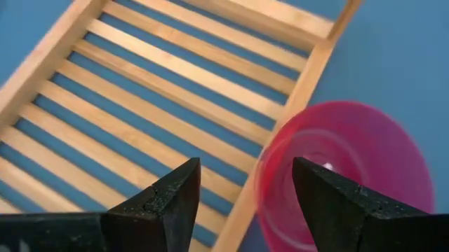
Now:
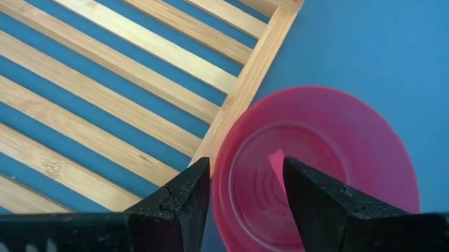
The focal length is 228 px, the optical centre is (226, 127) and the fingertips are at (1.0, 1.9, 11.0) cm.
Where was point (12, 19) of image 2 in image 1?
[115, 72]
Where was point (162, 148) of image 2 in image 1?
[223, 165]
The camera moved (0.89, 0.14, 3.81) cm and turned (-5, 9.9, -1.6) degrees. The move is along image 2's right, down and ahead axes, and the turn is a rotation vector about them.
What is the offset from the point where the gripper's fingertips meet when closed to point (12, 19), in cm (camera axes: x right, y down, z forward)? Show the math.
Match in image 1: (115, 72)
Lens distortion: small
With the camera's turn undone = (115, 72) rotated by (5, -9.9, 1.6) degrees = (59, 39)
Parallax in x = 59 − 12 = 47 px
Pixels from centre = 59 − 226 = -167 px
Depth = (focal length × move right − pixels from centre × move ahead) ÷ parallax = (228 × 0.89 − (-167) × 3.81) ÷ 47 = (202.92 − (-636.27)) ÷ 47 = 839.19 ÷ 47 = 17.9 cm
Right of the camera ≈ -16.9 cm
Down from the camera ≈ -8.6 cm
From the fingertips = (right, down, depth) − fingertips = (-16.9, -8.6, 17.9) − (1.0, 1.9, 11.0) = (-17.9, -10.5, 6.9) cm
Between the fingers? no
